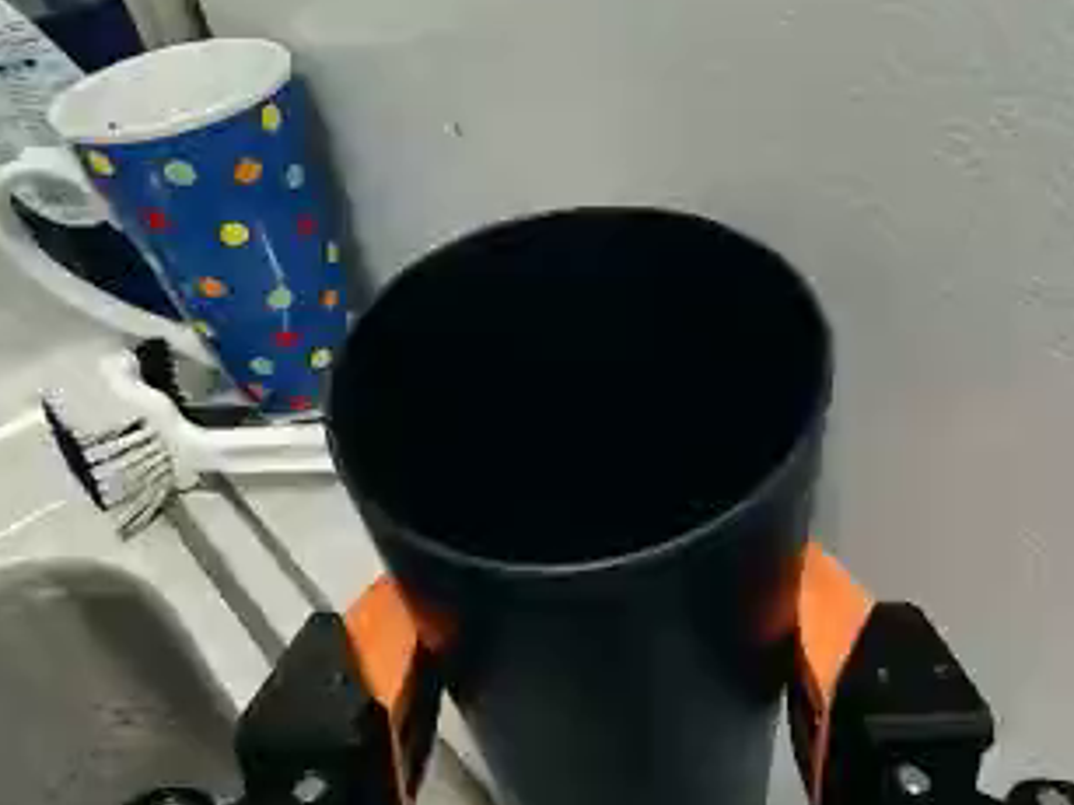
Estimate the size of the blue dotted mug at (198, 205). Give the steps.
Actual span: about 14.1 cm
Opposite edges: (132, 333), (280, 47)
Span in pixels = sqrt((280 - 132)^2 + (333 - 47)^2) = 322 px
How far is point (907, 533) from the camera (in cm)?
20.1
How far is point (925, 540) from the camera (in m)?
0.197
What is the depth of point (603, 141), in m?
0.213
